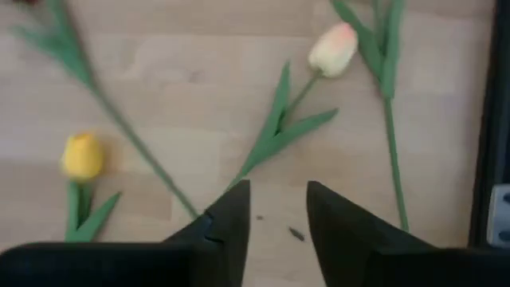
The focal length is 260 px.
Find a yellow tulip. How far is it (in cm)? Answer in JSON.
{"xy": [84, 154], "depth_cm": 24.1}
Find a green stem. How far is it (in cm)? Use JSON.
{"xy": [388, 108], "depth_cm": 23.8}
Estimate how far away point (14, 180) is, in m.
0.288
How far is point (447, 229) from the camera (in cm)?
23.6
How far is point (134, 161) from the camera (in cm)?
27.0
